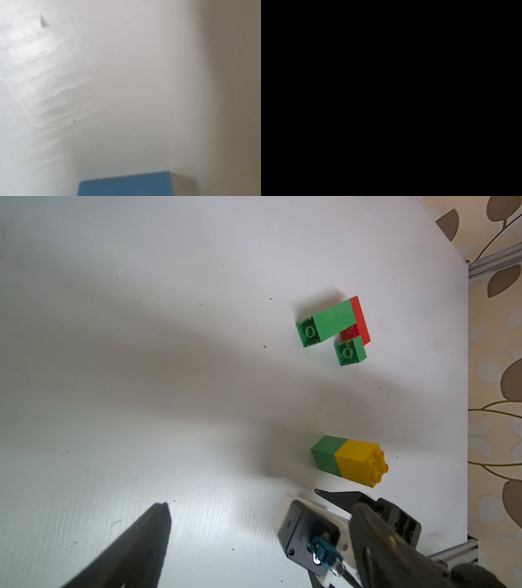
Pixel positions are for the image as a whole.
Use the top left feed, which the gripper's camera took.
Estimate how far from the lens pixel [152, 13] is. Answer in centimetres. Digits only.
7.0
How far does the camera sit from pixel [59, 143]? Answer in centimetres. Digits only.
8.3
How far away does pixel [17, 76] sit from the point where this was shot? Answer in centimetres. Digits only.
7.4
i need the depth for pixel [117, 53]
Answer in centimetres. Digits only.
7.3
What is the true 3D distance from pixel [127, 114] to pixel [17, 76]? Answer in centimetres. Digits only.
3.3
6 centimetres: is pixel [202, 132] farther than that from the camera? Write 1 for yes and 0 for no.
1
